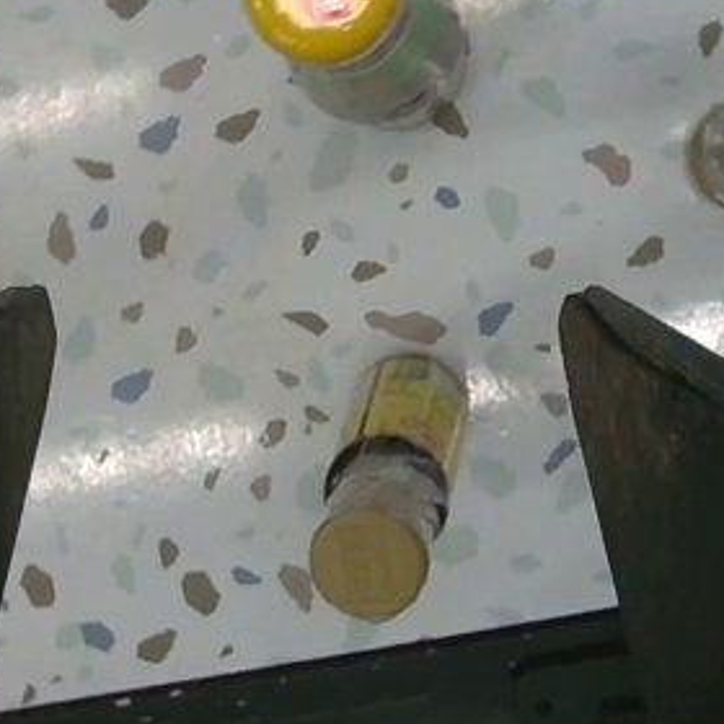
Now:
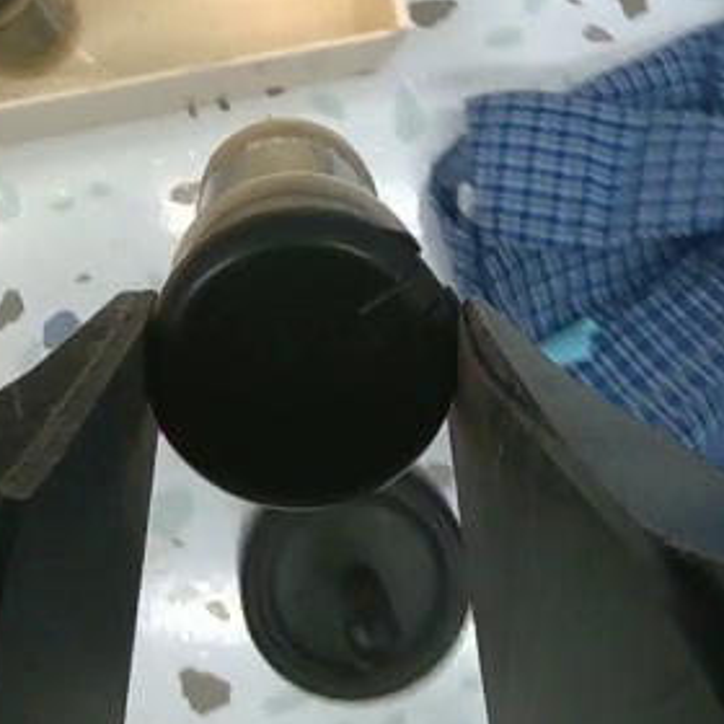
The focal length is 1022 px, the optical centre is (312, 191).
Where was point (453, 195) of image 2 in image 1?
out of view
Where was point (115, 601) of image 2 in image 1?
on the gripper
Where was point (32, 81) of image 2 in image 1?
out of view
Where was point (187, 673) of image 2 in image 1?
out of view
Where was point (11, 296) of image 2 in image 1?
out of view
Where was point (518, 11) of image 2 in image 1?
out of view
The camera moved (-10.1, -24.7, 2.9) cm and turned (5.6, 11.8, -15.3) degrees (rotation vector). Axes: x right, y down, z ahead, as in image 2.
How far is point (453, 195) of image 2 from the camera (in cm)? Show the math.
Same point in image 1: out of view, so can't triangulate
Depth by eye ≈ 36.6 cm
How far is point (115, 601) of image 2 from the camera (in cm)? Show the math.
Same point in image 1: it moves with the camera, so can't triangulate
Depth by eye ≈ 11.1 cm
